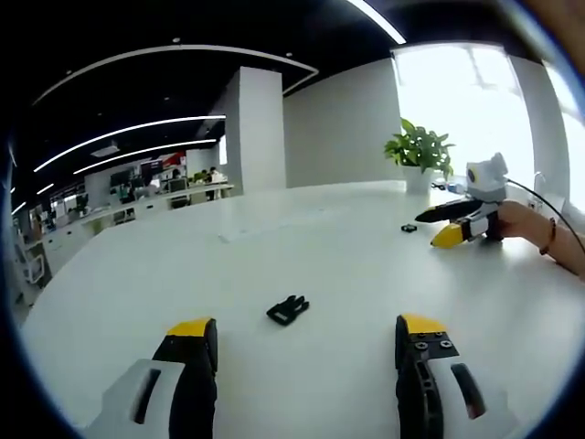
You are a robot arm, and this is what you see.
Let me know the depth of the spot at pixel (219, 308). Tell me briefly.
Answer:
About 0.134 metres from the camera.
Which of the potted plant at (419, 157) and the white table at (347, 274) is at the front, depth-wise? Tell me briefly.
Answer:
It looks like the white table is nearer.
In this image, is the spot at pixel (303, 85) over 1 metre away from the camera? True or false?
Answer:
true
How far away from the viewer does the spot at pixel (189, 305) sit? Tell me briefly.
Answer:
0.135 metres.
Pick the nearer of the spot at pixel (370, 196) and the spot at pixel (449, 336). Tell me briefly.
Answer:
The spot at pixel (449, 336) is the nearer one.
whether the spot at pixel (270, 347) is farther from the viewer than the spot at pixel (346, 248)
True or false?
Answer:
false
